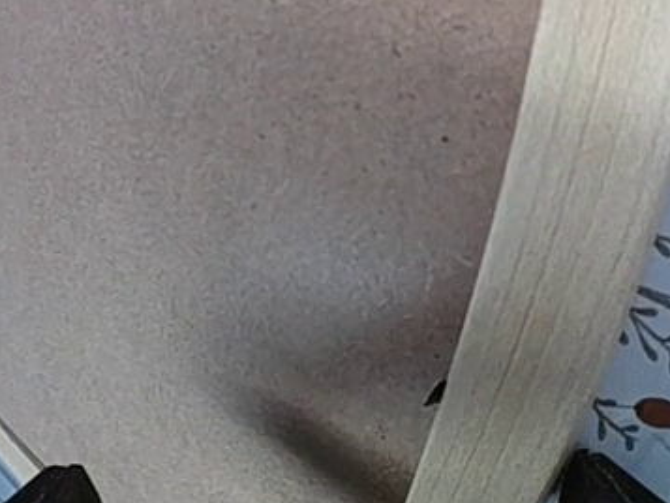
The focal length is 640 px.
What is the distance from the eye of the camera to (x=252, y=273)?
11.9 centimetres

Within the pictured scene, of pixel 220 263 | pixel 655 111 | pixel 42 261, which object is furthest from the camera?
pixel 42 261

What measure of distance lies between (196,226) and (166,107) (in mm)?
25

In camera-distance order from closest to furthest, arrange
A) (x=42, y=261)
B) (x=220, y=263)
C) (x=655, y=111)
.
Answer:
(x=655, y=111)
(x=220, y=263)
(x=42, y=261)

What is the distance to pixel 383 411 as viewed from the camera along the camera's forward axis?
0.107 m

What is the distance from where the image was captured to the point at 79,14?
0.464ft

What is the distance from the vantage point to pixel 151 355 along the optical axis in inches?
5.60

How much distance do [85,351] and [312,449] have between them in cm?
7.6

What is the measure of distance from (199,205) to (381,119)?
0.145 feet

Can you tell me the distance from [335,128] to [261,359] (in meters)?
0.047

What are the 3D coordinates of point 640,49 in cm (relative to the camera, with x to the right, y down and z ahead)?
(3.8, -2.4, 7.0)

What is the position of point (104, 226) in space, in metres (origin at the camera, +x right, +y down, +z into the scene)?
(-0.055, -0.005, 0.146)

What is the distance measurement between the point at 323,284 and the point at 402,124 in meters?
0.031

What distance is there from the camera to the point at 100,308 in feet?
0.502

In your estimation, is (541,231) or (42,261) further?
(42,261)

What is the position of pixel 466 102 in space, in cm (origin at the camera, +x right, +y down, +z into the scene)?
(1.9, -2.1, 9.0)

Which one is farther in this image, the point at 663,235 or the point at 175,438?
the point at 175,438

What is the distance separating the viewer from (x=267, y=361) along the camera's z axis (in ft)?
0.395

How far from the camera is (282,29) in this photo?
106 millimetres

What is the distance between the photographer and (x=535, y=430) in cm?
8.9

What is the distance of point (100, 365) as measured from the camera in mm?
157

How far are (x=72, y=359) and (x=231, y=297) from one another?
0.236 feet
